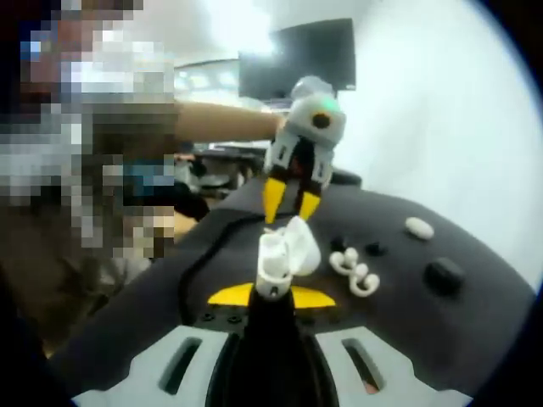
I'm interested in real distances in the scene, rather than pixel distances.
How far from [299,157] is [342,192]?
355 millimetres

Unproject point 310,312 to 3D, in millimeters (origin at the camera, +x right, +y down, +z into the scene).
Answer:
(18, 51, 73)

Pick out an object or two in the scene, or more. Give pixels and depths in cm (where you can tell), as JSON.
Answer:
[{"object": "black cable", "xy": [204, 255]}, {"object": "dark monitor", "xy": [297, 55], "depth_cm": 56.5}, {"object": "case", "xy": [286, 248], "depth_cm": 11.4}]

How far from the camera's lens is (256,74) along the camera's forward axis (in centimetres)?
73.0

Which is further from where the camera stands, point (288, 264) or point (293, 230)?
point (293, 230)

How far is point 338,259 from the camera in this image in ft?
0.50

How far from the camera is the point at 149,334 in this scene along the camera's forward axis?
0.207 ft

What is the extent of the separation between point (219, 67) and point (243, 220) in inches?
112.14

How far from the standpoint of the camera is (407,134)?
637mm

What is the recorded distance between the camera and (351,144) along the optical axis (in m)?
1.42

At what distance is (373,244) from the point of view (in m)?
0.19

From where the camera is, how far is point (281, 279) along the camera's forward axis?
0.09 m

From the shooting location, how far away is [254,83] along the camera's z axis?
763 millimetres

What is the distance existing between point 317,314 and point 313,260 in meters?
0.03

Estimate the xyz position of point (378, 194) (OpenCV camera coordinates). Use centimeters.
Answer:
(40.9, -3.8, 60.1)

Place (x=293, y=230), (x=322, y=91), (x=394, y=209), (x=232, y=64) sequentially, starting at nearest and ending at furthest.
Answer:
(x=293, y=230) < (x=322, y=91) < (x=394, y=209) < (x=232, y=64)

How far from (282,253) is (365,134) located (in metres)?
1.35

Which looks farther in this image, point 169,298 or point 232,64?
point 232,64
